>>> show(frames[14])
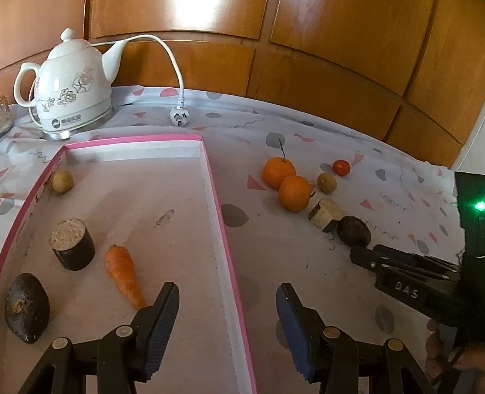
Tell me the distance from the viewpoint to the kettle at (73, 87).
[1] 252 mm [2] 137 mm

[1] 252 mm

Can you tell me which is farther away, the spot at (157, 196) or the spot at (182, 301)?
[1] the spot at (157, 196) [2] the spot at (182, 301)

[1] the spot at (157, 196)

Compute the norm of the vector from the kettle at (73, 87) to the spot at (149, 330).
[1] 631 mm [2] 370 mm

[2] 370 mm

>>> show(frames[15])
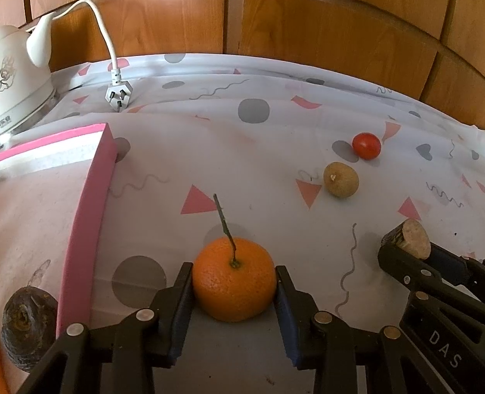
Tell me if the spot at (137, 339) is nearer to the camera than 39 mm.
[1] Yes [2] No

[2] No

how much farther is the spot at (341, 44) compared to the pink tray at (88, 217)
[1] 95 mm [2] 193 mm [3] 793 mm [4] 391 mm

[2] 193 mm

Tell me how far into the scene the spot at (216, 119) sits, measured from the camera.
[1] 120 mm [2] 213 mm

[2] 213 mm

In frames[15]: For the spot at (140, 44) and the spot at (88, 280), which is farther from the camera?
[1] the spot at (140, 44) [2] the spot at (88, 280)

[1] the spot at (140, 44)

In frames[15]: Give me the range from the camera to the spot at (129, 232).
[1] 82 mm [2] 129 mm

[2] 129 mm

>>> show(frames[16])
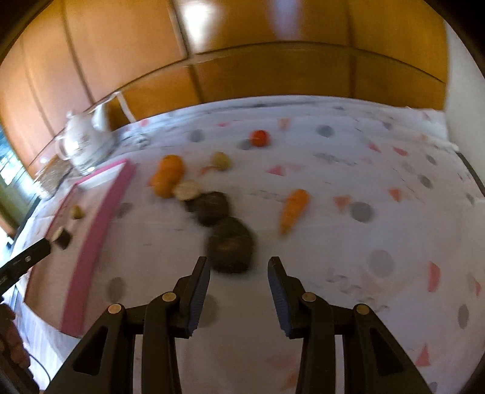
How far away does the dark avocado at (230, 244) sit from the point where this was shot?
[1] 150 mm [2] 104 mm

[1] 150 mm

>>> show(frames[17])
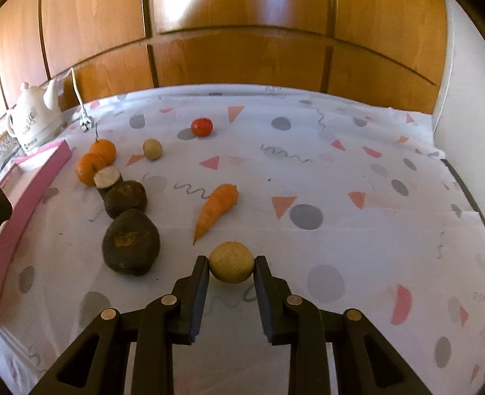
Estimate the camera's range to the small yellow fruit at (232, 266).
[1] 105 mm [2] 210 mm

[1] 105 mm

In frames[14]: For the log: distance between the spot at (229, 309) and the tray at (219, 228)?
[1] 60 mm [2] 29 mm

[1] 60 mm

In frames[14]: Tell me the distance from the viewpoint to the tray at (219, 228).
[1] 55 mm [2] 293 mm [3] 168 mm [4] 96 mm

[3] 168 mm

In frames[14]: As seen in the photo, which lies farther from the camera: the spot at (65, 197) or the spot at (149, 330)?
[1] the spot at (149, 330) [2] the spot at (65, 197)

[2] the spot at (65, 197)

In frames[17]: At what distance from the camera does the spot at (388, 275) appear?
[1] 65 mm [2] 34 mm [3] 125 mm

[3] 125 mm

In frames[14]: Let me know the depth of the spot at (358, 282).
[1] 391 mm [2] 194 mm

[2] 194 mm

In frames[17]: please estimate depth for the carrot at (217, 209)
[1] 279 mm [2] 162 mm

[2] 162 mm

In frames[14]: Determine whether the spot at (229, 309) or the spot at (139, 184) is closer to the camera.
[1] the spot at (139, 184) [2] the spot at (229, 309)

[2] the spot at (229, 309)

